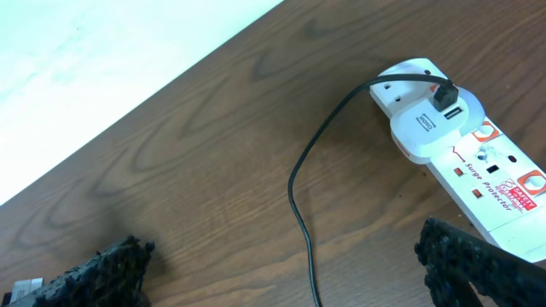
Where along the depth axis is the spot at pixel column 270, row 80, counting from the camera, in centimeters? 38.4cm
Where along the depth axis is the spot at pixel column 514, row 49, counting from the camera, in centimeters? 28.1cm
Where along the depth axis is the spot at pixel column 202, row 129, counting from the camera, in centimeters? 40.4cm
Where along the depth axis is the spot at pixel column 47, row 245, counting from the camera, in centimeters? 45.6cm
Where along the depth axis is the spot at pixel column 416, row 154, counting from the camera, in centimeters? 23.6cm
Where along the depth axis is the spot at pixel column 385, row 56, counting from the camera, in centimeters? 33.1cm
Report the point-to-point distance between the spot at pixel column 416, row 154 and the spot at pixel column 385, row 56. I need it in centimeters. 15.1cm
If I drew a straight line from the spot at pixel column 270, row 80 to the spot at pixel column 202, row 129, how long would it be, in centimeters? 12.1cm
